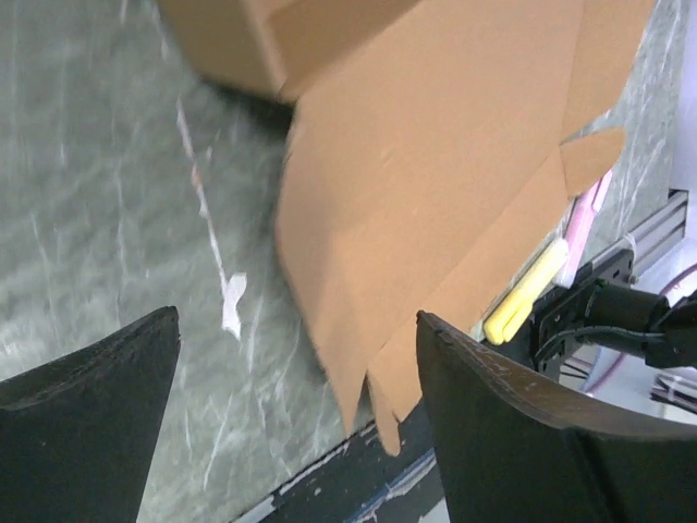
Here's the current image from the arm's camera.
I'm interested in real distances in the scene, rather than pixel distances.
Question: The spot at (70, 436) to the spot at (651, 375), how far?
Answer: 0.826 meters

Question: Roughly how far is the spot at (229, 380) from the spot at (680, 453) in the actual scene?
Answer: 0.215 meters

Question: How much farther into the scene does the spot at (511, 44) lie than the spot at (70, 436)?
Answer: 0.191 meters

